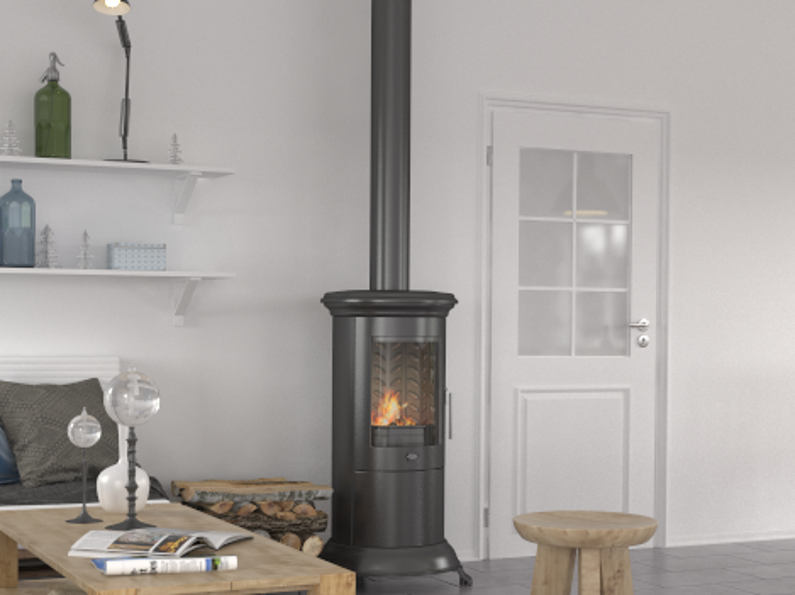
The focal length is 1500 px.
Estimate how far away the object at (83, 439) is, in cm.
431.4
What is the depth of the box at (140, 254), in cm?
588.7
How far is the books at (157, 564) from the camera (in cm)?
353.0
